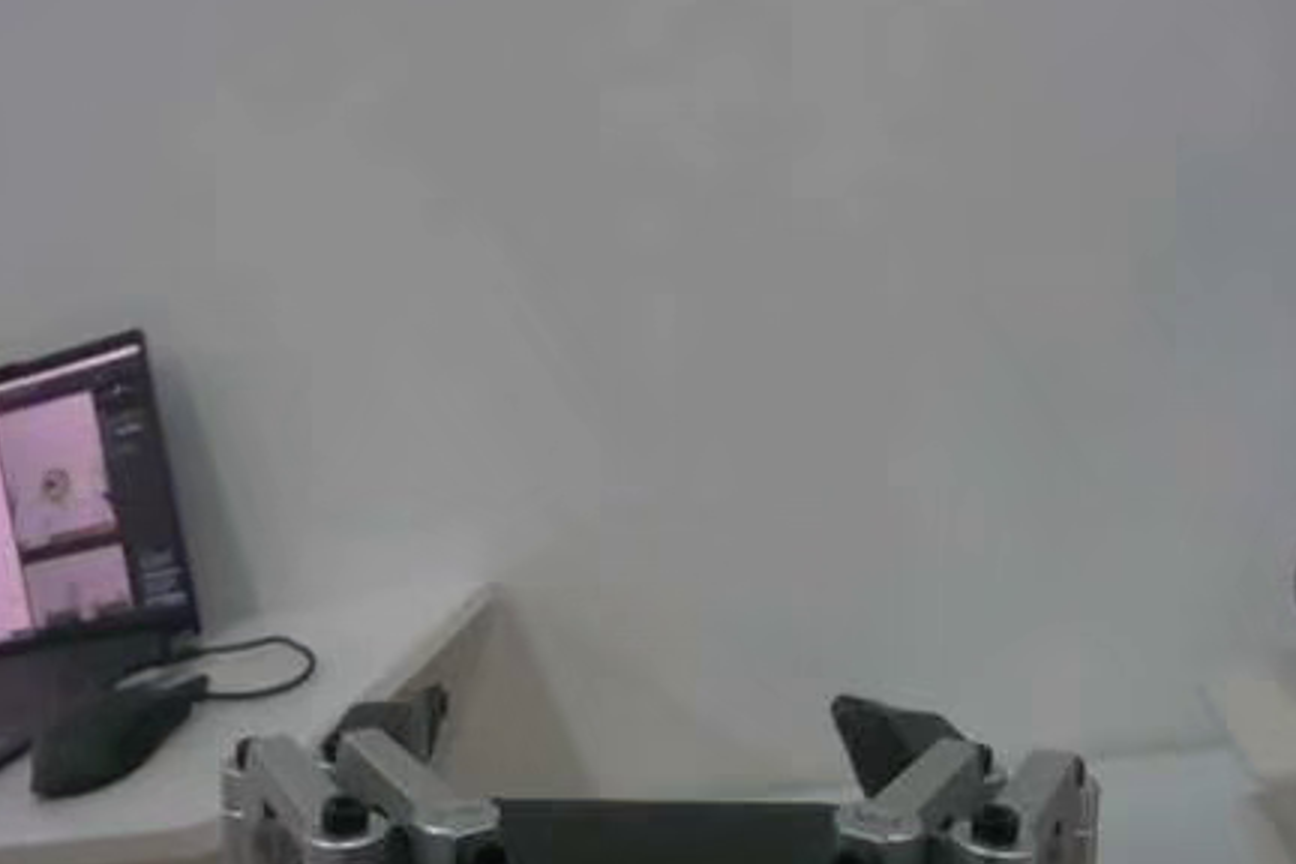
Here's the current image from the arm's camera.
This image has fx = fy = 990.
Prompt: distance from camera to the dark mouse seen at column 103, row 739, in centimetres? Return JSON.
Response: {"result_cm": 54.6}

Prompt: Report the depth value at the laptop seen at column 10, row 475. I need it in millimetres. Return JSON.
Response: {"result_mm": 854}

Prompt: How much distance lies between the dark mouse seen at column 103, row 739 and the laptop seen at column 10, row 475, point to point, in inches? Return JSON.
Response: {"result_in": 16.4}

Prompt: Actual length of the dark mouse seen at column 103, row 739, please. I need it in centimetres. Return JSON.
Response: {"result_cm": 11.3}

